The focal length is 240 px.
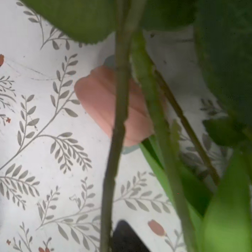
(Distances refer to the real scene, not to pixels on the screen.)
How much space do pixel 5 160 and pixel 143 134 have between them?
0.374 ft

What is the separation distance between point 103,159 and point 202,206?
5.6cm

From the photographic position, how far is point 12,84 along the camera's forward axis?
164 millimetres

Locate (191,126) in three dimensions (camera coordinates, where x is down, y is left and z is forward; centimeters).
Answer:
(-0.1, -3.3, 14.8)

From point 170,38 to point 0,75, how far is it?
0.398 feet

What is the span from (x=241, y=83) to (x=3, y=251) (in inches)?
7.87

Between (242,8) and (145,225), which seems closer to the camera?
(242,8)

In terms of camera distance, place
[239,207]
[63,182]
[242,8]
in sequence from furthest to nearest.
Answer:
1. [63,182]
2. [239,207]
3. [242,8]

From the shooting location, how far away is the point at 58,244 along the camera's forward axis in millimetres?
174

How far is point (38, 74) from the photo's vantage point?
0.523 ft

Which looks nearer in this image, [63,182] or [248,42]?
[248,42]

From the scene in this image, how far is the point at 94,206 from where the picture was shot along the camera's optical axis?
165 millimetres

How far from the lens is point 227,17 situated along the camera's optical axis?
7.0 centimetres

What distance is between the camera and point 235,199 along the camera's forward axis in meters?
0.116

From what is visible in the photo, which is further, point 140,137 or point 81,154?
point 81,154

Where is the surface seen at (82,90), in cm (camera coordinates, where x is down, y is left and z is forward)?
(-1.7, 2.3, 12.5)

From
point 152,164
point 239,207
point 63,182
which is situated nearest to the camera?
point 239,207

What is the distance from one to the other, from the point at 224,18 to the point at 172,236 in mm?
123

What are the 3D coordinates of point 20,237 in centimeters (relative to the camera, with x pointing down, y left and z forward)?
(8.3, 8.2, 18.0)

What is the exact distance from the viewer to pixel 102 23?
7.5 centimetres

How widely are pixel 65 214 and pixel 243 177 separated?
110mm

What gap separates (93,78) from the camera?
4.88 inches

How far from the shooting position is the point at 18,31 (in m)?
0.158
